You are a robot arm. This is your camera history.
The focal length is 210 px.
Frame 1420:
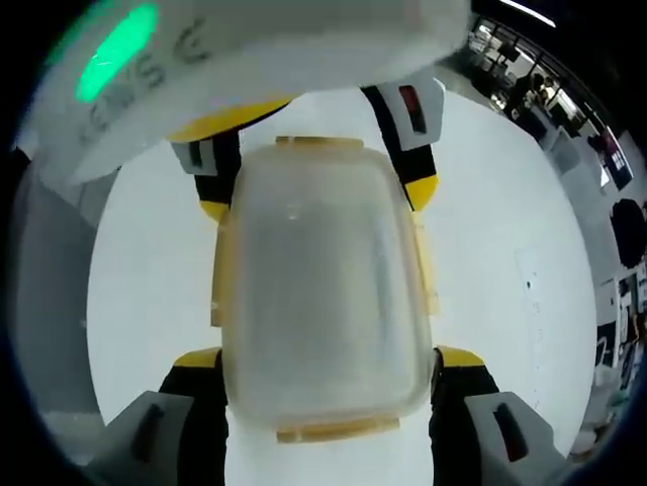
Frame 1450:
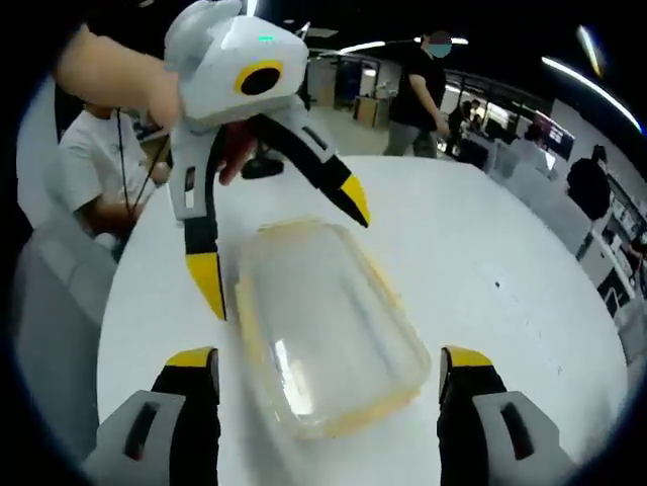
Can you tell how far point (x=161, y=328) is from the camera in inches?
7.0

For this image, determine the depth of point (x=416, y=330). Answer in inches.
8.2

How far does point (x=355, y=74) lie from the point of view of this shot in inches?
140.6

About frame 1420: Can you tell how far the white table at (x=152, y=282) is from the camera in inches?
6.0

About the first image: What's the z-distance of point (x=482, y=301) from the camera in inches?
7.3

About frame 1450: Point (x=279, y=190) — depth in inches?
15.8

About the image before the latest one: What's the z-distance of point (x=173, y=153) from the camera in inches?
8.1

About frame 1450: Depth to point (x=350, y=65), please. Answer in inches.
135.6

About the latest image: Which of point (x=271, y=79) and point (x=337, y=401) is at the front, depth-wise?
point (x=271, y=79)

